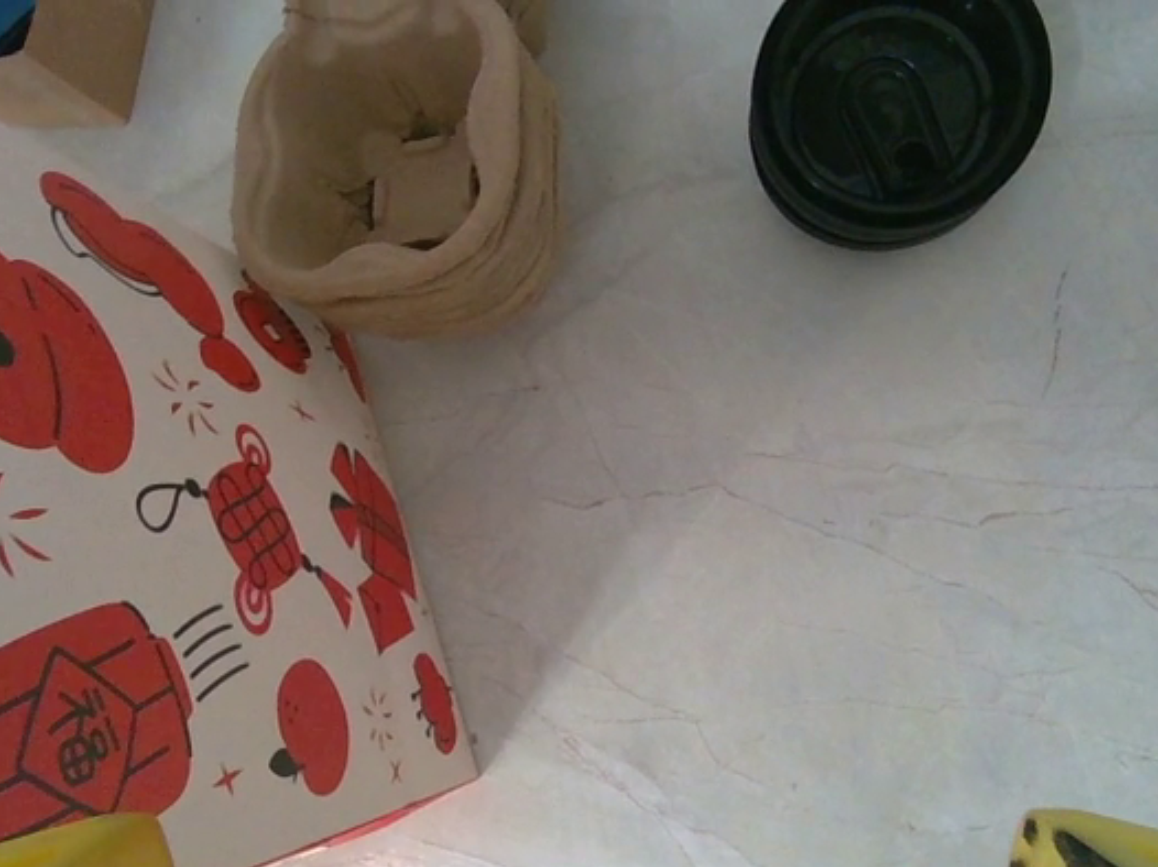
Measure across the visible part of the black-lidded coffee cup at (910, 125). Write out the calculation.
True size ≈ 8.9 cm
Endpoints: (749, 125), (1042, 125)
Size in the image = 1042 − 749 = 293 px
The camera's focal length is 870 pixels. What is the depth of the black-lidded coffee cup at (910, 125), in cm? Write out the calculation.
Depth = focal length × true size / size in the image = 870 × 8.9 / 293 = 26.4 cm
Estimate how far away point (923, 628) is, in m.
0.292
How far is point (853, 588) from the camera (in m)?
0.301
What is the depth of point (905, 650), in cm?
29.3
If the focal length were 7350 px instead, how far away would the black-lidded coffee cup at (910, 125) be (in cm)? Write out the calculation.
Depth = focal length × true size / size in the image = 7350 × 8.9 / 293 = 223.3 cm
